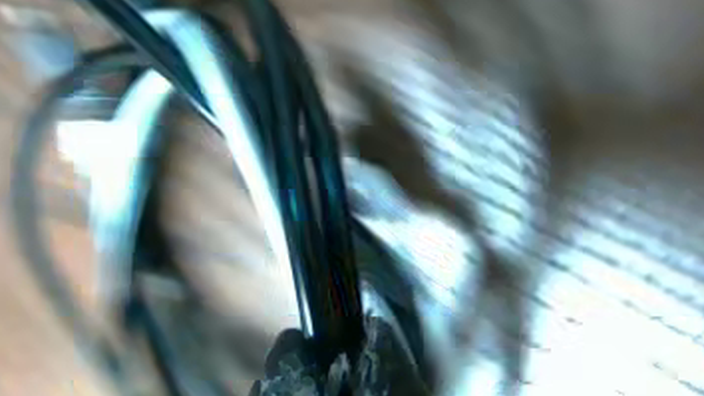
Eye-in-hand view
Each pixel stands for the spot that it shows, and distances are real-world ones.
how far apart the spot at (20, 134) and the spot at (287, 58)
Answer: roughly 149 millimetres
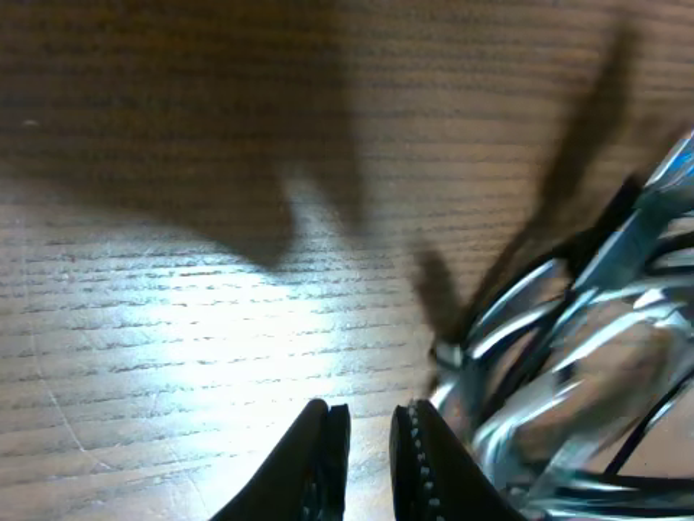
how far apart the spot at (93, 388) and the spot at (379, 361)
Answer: roughly 72 millimetres
